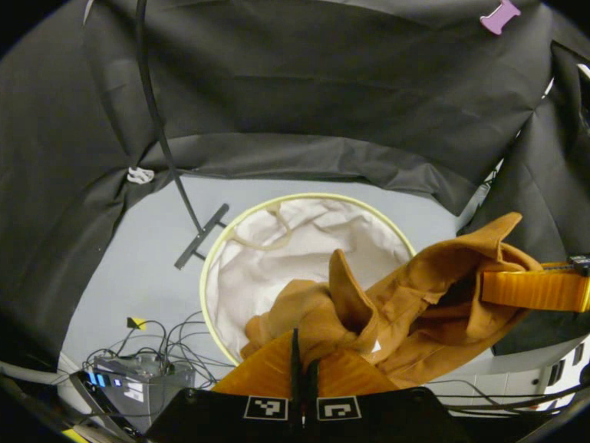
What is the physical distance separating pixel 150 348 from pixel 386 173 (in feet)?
3.346

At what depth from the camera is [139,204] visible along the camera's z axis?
75.4cm

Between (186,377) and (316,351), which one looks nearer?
(316,351)

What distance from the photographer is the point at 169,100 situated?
0.585 metres

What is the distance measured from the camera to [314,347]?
0.112m

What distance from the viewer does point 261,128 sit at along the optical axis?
0.701 meters

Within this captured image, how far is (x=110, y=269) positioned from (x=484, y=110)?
136.1 cm

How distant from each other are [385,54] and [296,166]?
0.489 metres

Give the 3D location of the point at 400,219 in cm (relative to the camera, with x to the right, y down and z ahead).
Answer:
(40.7, -1.1, 88.8)

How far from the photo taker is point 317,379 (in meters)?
0.084

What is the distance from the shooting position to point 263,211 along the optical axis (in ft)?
1.104

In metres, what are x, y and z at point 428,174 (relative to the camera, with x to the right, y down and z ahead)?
(0.511, -0.208, 0.828)

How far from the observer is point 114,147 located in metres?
0.603

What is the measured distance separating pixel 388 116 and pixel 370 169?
24.4 cm

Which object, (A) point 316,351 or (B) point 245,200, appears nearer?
(A) point 316,351

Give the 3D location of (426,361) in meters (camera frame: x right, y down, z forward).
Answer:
(0.099, 0.121, 0.138)

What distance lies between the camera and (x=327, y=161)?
0.795 meters

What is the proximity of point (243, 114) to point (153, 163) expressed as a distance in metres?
0.366

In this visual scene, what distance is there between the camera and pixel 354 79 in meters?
0.534

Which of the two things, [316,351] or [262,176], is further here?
[262,176]

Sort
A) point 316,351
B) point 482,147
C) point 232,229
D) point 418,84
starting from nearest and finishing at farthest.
point 316,351 → point 232,229 → point 418,84 → point 482,147

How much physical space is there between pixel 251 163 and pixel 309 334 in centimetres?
73.3

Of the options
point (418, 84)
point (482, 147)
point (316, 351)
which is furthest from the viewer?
point (482, 147)
